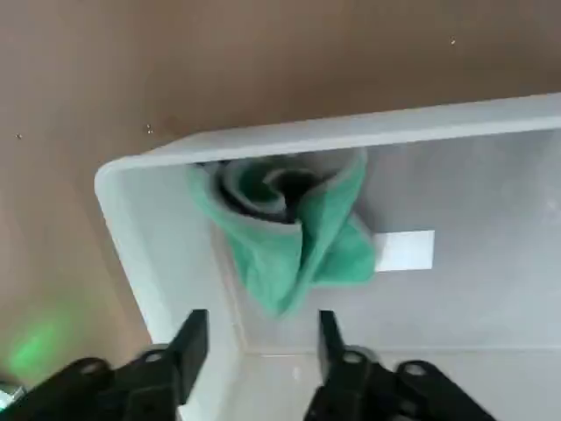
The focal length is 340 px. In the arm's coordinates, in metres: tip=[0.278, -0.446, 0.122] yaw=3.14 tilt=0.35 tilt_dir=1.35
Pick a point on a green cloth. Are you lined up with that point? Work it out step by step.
Green cloth: at (302, 238)
Going straight down, the gripper lands at: (278, 246)
Error right in the image ~ 0.015 m
Error up in the image ~ -0.004 m
Image right, in the arm's axes = (cos(yaw), sin(yaw)) = (cos(3.14), sin(3.14)) = (-1.000, 0.002)
Image up, in the arm's axes = (-sin(yaw), cos(yaw)) = (-0.002, -1.000)
Move = error right * image right + error up * image up = 0.015 * (-1.000, 0.002) + (-0.004) * (-0.002, -1.000) = (-0.015, 0.004) m
Goal = tip + move = (0.278, -0.446) + (-0.015, 0.004) = (0.263, -0.442) m
Length of the move = sqrt((-0.015)**2 + 0.004**2) = 0.016 m
Lined up (within 0.02 m)? 0.016 < 0.02, so yes
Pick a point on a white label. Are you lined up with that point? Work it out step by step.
White label: at (405, 251)
Going straight down, the gripper lands at: (278, 246)
Error right in the image ~ 0.096 m
Error up in the image ~ -0.035 m
Image right, in the arm's axes = (cos(yaw), sin(yaw)) = (cos(3.14), sin(3.14)) = (-1.000, 0.002)
Image up, in the arm's axes = (-sin(yaw), cos(yaw)) = (-0.002, -1.000)
Move = error right * image right + error up * image up = 0.096 * (-1.000, 0.002) + (-0.035) * (-0.002, -1.000) = (-0.096, 0.035) m
Goal = tip + move = (0.278, -0.446) + (-0.096, 0.035) = (0.182, -0.411) m
Length of the move = sqrt((-0.096)**2 + 0.035**2) = 0.102 m
Lined up (within 0.02 m)? 0.102 >= 0.02, so no
